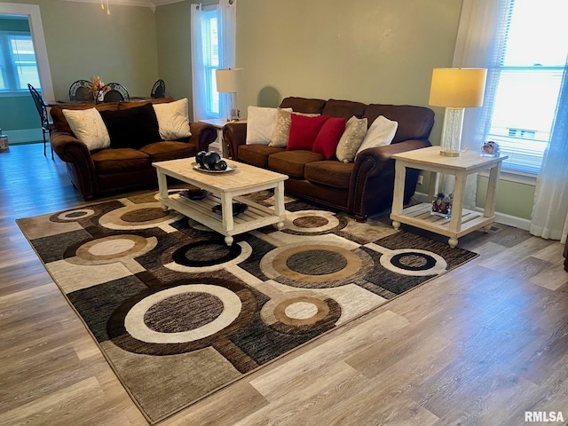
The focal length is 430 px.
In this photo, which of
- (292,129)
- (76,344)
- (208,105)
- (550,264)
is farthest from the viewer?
(208,105)

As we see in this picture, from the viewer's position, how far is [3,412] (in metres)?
1.67

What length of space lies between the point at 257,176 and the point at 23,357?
1960 mm

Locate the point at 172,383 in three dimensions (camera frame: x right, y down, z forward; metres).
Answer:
(-0.47, 0.72, 1.82)

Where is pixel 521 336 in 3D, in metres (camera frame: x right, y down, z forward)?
(1.19, 0.62, 2.15)

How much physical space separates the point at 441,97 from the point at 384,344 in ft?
6.46

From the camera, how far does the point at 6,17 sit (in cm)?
737

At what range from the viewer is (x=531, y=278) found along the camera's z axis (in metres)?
2.75

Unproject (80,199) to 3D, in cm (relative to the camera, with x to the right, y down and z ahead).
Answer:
(-204, -14, 429)

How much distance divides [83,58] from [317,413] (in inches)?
289

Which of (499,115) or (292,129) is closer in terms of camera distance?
(499,115)

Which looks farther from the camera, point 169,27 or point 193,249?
point 169,27

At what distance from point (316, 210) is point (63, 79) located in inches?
215

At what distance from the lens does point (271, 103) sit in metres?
5.72

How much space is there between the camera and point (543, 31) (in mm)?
3213

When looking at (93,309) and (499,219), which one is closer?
(93,309)

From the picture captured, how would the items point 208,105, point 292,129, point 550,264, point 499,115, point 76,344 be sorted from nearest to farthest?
point 76,344 → point 550,264 → point 499,115 → point 292,129 → point 208,105

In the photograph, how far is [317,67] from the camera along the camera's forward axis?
4953mm

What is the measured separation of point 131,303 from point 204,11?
214 inches

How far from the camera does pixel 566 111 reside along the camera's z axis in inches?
122

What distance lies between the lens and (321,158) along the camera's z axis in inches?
163

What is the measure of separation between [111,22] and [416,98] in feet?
18.8

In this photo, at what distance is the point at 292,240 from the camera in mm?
3305
